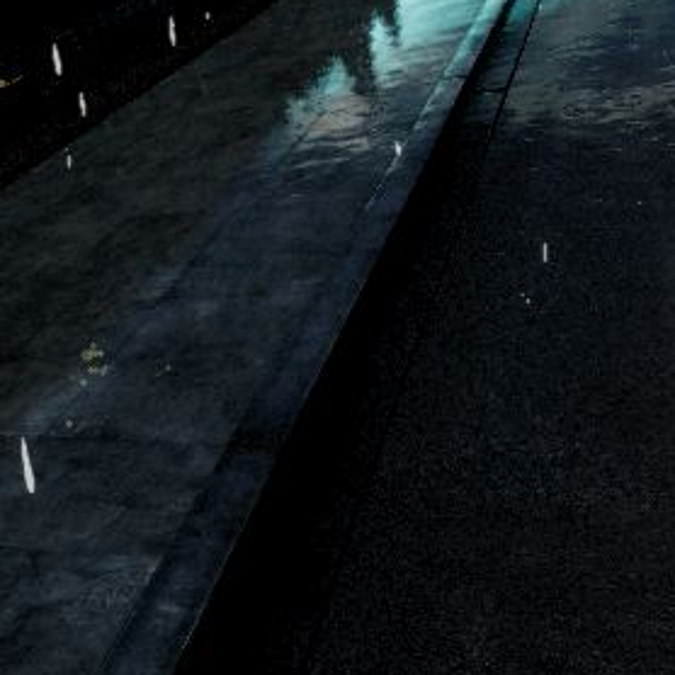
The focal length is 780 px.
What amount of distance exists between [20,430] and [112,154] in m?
5.39

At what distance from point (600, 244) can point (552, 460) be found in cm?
218

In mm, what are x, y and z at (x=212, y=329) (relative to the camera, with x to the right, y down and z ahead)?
(-857, -82, 5309)

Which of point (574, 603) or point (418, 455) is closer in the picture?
point (574, 603)

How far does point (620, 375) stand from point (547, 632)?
1660 mm

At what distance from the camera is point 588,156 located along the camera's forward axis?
680cm

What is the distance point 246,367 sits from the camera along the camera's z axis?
4.83 m

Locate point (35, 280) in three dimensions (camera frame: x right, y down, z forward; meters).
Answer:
(-2.63, -0.52, 6.69)

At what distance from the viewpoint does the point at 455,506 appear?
390 cm

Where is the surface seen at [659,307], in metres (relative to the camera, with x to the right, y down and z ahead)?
(1.98, -0.21, 4.81)

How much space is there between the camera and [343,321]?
497 cm

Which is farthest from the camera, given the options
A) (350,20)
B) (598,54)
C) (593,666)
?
(350,20)

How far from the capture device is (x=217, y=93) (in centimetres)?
1067

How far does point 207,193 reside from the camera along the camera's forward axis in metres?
7.48

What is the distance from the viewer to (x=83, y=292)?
6.26 meters

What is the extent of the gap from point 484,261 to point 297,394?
2.05 m

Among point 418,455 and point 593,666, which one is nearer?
point 593,666

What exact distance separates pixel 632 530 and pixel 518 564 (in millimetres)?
528

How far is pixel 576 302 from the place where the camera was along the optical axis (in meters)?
5.04

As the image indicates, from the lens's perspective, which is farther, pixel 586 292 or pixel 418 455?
pixel 586 292

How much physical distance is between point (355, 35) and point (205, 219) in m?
6.21

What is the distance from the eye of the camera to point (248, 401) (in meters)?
4.53

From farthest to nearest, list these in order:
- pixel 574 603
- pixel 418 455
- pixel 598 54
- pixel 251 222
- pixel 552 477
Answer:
pixel 598 54 > pixel 251 222 > pixel 418 455 > pixel 552 477 > pixel 574 603
